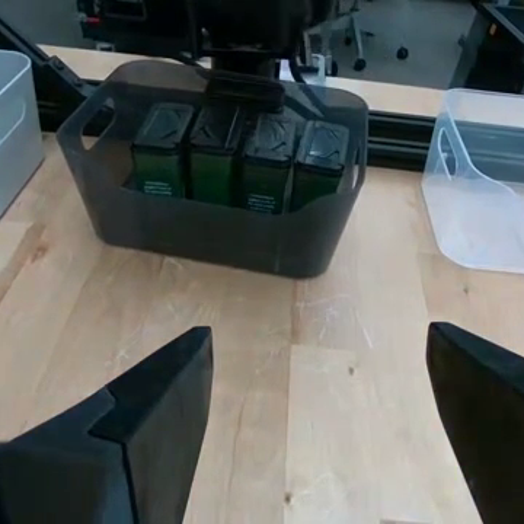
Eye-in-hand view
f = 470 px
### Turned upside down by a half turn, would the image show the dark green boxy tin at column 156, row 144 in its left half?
no

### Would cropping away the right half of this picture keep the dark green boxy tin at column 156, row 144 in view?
yes

